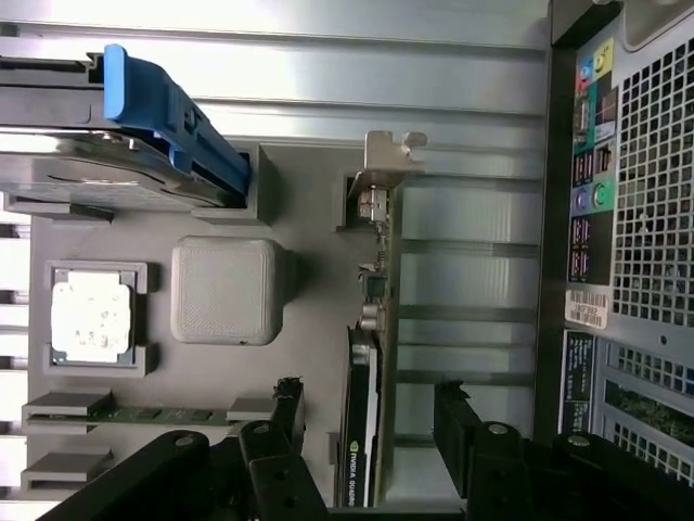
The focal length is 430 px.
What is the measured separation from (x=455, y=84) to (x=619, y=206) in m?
0.117

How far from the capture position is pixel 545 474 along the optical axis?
91mm

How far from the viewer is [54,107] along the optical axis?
0.101m

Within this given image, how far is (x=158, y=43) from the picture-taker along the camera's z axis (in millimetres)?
255

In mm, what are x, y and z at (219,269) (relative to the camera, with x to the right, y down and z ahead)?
(-33, 1, 111)

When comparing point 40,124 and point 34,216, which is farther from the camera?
point 34,216

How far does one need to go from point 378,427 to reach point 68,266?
0.627ft

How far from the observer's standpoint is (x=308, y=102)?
256mm

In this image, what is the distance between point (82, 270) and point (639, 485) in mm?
259

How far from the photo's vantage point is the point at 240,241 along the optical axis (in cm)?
11.3

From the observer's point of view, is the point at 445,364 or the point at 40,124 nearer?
the point at 40,124

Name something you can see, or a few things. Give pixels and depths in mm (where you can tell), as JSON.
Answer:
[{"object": "green memory stick", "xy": [163, 414], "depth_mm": 241}, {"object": "gpu", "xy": [363, 434], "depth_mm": 179}, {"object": "processor chip", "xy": [92, 315], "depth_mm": 235}, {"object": "blue handle", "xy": [163, 109], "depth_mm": 105}, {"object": "hard drive", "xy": [98, 179]}, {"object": "grey square block", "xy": [228, 291], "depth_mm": 111}]

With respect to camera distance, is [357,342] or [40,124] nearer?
[40,124]

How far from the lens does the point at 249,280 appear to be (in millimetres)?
112

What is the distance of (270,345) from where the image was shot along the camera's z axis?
253 millimetres

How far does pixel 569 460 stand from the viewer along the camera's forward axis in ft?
0.303

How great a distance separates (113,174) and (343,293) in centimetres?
14.7

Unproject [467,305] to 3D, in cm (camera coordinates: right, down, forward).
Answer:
(7.4, 2.4, 26.0)
